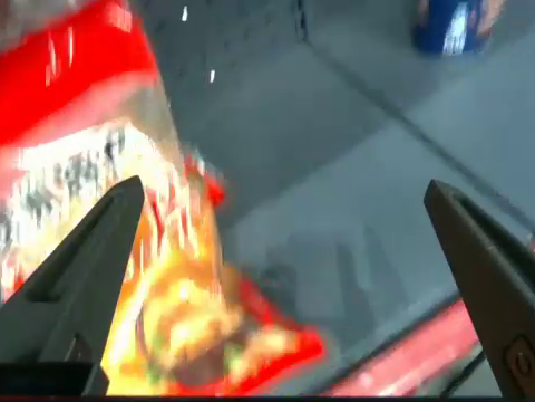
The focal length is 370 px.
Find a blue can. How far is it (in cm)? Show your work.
Location: (446, 31)
Edges: (415, 27), (478, 27)
Apparent span = 478 - 415 = 63 px
Real span: about 5.2 cm
Depth = focal length * real span / apparent span = 370 * 5.2 / 63 = 30.5 cm
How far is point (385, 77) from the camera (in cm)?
34.7
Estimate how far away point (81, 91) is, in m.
0.218
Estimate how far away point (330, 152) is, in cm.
31.8
